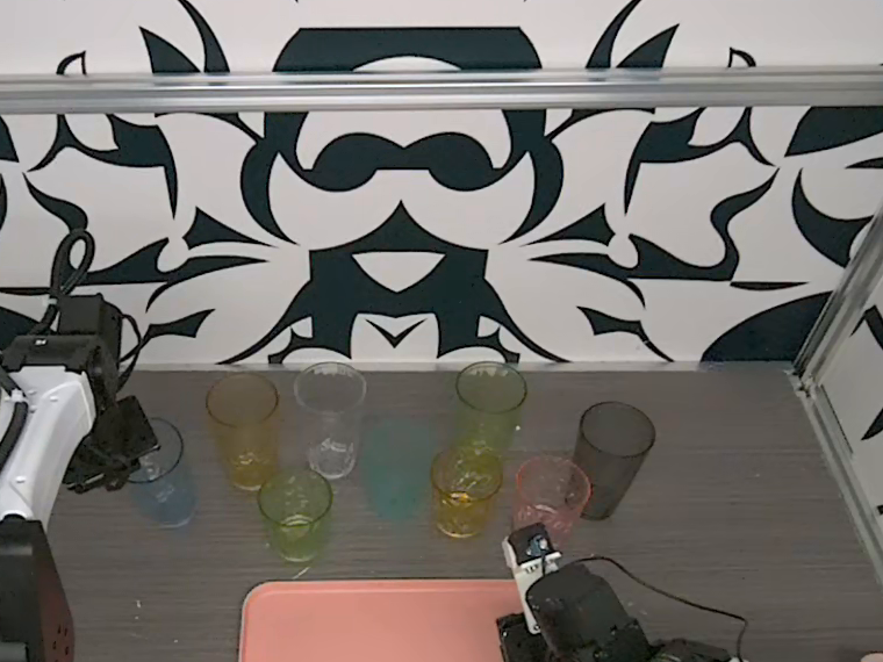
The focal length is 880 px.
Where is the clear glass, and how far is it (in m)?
(329, 396), 1.038 m
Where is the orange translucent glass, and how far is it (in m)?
(244, 403), 1.016 m
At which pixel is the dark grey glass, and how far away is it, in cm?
(614, 438), 99.3 cm
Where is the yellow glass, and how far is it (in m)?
(464, 480), 1.051 m
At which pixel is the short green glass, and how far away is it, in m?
(295, 502), 1.064 m
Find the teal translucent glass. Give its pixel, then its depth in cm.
(397, 472), 101.5 cm
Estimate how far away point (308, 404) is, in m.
1.03
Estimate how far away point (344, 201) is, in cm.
108.4
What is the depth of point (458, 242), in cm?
113.9
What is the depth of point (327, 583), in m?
1.02
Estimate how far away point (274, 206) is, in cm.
109.2
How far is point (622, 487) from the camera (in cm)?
103.9
